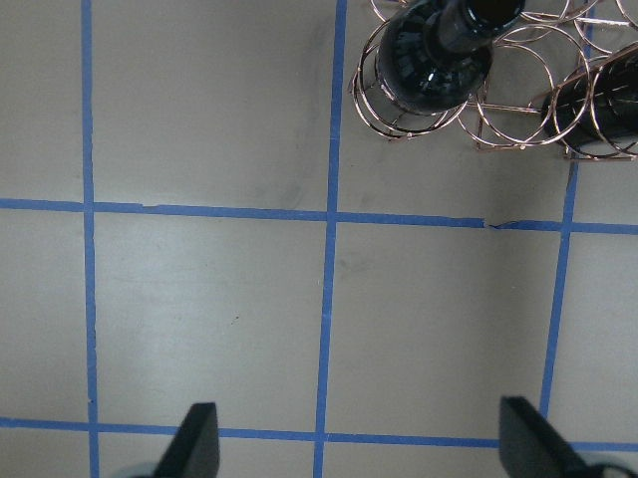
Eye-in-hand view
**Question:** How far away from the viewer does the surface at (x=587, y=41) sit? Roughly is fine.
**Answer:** Depth: 17 inches.

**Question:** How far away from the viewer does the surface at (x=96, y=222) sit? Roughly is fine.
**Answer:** Depth: 18 inches.

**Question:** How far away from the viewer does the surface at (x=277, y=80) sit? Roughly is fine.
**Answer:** Depth: 18 inches.

